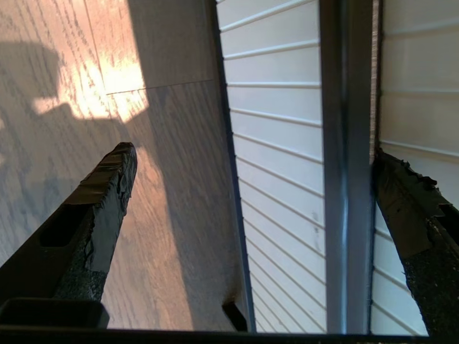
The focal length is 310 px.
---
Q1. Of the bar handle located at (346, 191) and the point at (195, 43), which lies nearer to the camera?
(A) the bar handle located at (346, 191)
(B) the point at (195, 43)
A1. A

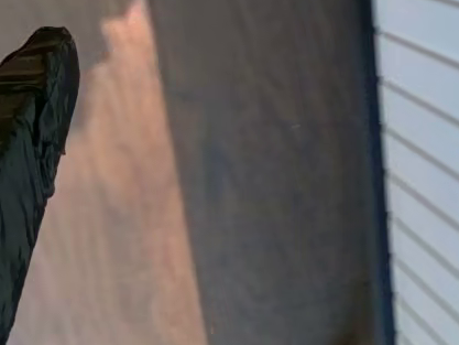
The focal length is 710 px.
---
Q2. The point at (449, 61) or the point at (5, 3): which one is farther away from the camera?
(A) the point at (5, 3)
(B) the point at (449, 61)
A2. A

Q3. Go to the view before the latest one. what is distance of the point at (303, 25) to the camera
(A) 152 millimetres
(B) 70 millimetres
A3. A

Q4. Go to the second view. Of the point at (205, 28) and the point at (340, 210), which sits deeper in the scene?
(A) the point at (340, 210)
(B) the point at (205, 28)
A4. A

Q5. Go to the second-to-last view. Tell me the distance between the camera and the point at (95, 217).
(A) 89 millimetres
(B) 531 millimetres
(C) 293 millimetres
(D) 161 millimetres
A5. A

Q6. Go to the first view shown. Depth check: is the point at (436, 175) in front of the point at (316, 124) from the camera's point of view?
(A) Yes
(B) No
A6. A

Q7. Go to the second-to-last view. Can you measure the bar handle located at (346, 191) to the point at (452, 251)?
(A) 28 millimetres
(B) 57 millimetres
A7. B

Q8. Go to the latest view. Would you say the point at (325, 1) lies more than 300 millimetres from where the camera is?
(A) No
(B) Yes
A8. B

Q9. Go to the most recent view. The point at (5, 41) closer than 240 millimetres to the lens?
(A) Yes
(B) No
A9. B

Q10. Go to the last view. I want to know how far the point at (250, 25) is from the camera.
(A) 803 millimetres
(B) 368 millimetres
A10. B

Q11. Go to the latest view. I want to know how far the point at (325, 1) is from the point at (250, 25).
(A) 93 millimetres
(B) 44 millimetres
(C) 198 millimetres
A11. B

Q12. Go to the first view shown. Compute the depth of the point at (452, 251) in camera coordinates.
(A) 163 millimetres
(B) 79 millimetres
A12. B

